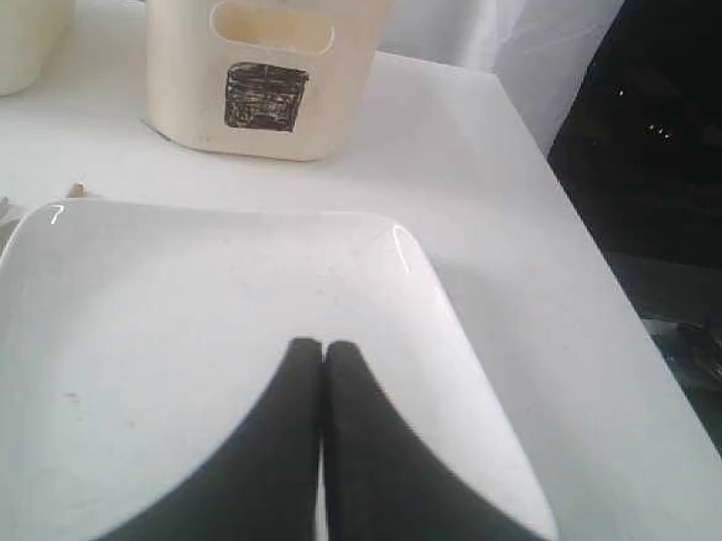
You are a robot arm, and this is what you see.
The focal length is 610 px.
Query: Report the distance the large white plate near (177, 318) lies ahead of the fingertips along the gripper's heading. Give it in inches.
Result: 7.8 inches
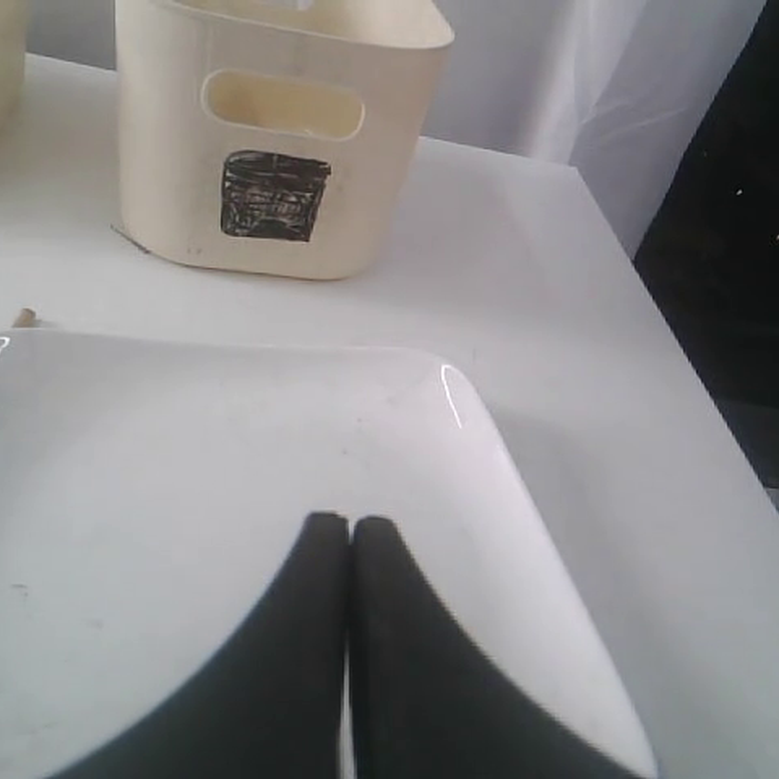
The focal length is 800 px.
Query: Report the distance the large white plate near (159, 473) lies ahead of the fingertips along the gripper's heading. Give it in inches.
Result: 8.0 inches
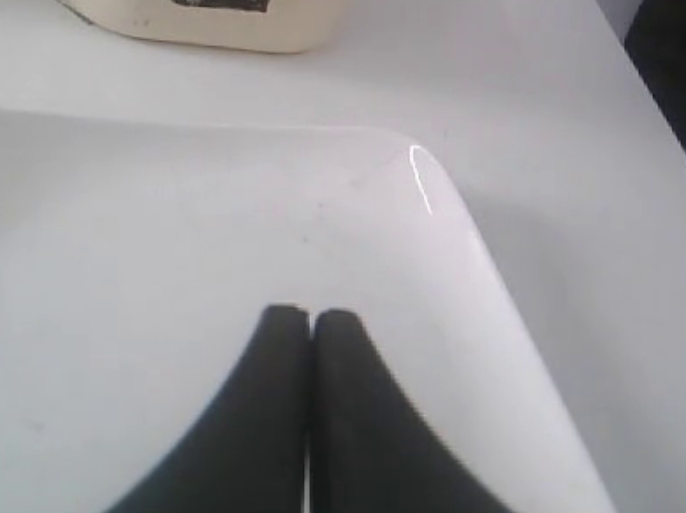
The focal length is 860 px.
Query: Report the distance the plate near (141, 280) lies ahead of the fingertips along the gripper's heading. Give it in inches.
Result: 7.8 inches
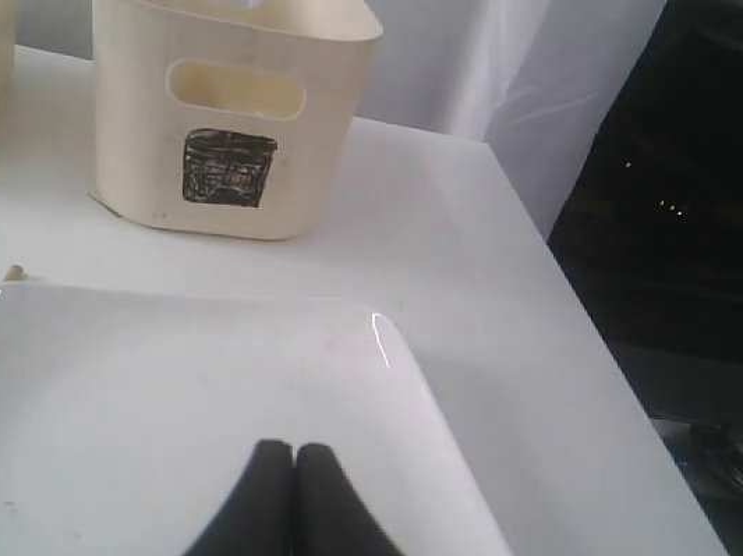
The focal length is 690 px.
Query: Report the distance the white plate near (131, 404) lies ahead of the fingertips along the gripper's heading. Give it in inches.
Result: 8.1 inches
